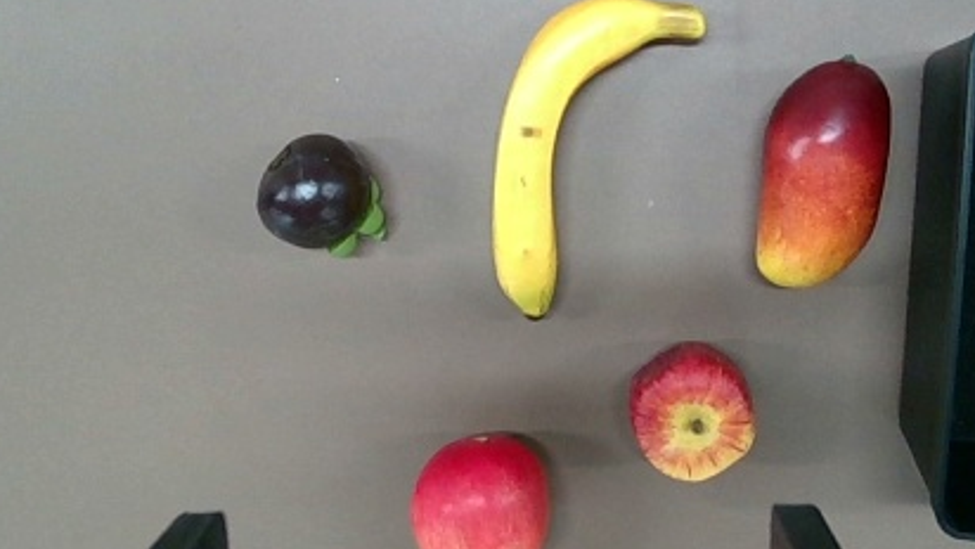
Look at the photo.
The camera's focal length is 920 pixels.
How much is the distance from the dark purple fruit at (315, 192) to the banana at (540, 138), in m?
0.120 m
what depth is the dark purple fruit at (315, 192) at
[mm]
477 mm
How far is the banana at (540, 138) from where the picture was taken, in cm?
48.2 cm
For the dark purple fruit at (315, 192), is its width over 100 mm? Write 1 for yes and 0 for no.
0
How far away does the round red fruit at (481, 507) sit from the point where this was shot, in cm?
47.9 cm
